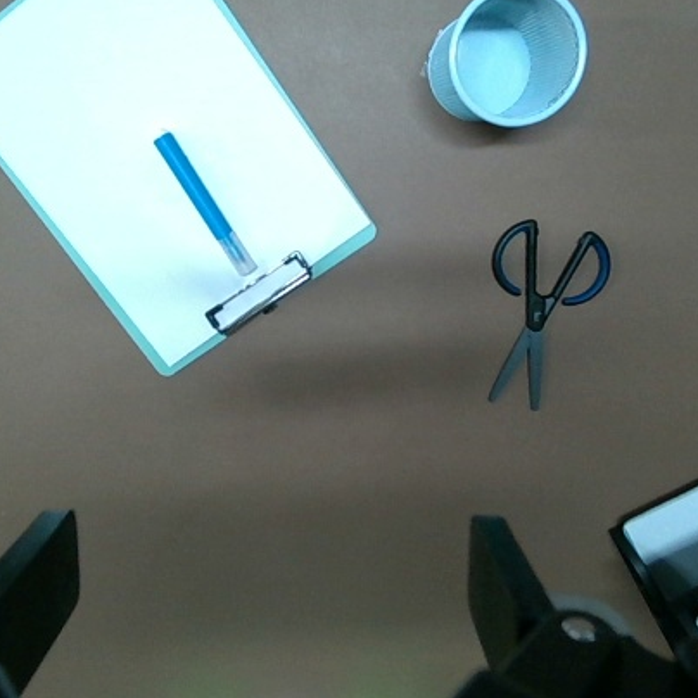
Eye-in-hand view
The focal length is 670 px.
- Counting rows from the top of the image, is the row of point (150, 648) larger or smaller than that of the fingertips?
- Larger.
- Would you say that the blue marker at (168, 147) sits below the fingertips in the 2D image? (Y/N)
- N.
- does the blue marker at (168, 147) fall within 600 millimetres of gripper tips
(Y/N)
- Y.
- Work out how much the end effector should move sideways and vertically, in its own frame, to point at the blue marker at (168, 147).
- Left: 107 millimetres, up: 128 millimetres.
